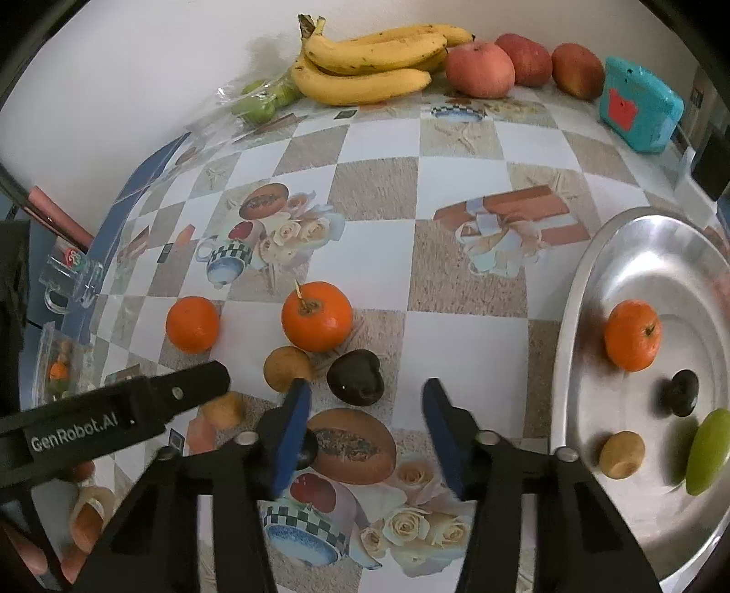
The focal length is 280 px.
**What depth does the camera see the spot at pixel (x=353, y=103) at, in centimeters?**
The distance between the lens and the spot at pixel (x=353, y=103) is 23.7cm.

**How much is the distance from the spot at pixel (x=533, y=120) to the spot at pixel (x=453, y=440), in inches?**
The segment joining the spot at pixel (x=533, y=120) and the spot at pixel (x=453, y=440) has a length of 10.6in.

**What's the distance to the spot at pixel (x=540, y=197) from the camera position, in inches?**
Relative to the camera, the spot at pixel (x=540, y=197) sits at a depth of 5.8in.

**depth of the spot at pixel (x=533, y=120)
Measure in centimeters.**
From where the picture was taken, the spot at pixel (x=533, y=120) is about 17.4cm away.

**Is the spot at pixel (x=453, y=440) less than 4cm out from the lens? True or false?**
false

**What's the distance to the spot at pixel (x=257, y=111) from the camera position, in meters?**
The distance from the camera to the spot at pixel (x=257, y=111) is 0.266m.

